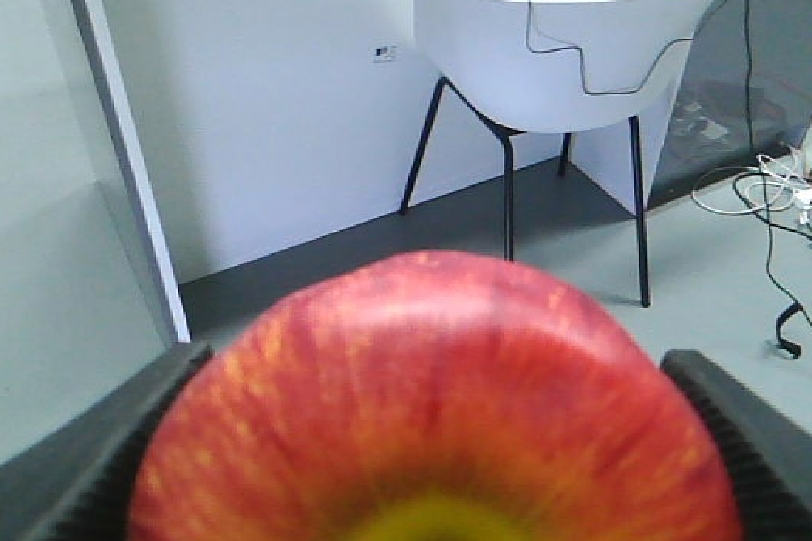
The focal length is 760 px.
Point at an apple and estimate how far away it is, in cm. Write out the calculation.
Location: (435, 391)
Endpoints: (158, 428), (706, 428)
Size in the image = 706 − 158 = 548 px
Physical size ≈ 6.5 cm
Depth = focal length × physical size / size in the image = 760 × 6.5 / 548 = 9.0 cm
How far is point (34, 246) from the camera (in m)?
1.807
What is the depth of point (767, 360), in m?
1.639
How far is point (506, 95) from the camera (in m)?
1.375
